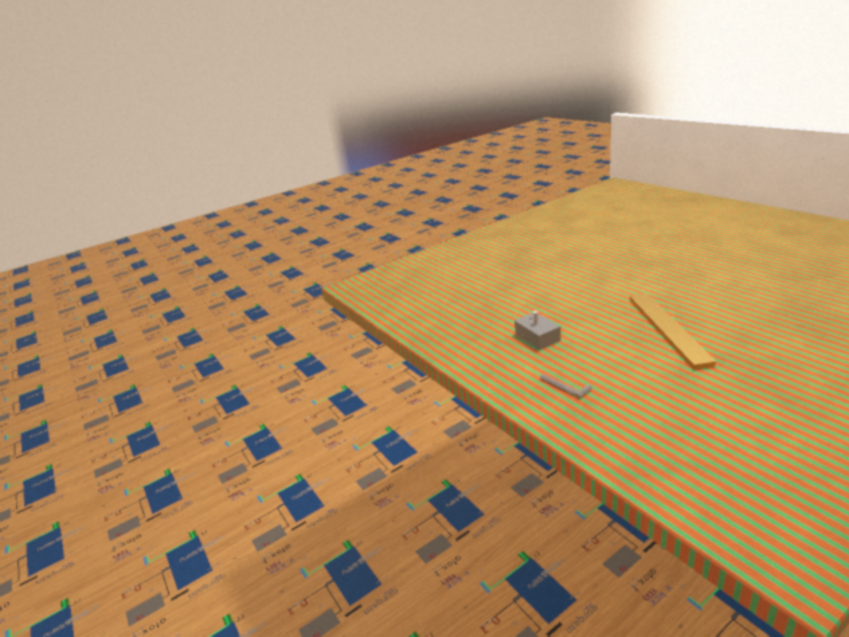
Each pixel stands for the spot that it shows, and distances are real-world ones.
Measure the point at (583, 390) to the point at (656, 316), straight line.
~223mm.
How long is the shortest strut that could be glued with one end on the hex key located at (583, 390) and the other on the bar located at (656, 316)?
~143mm.
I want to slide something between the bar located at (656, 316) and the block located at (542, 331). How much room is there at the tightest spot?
~145mm.
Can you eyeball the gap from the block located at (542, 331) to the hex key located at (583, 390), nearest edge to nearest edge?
~70mm.
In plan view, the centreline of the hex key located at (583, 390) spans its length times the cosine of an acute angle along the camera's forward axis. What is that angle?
~35 degrees.
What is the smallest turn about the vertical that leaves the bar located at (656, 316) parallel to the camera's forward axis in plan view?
~1 degree.
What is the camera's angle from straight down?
~61 degrees.
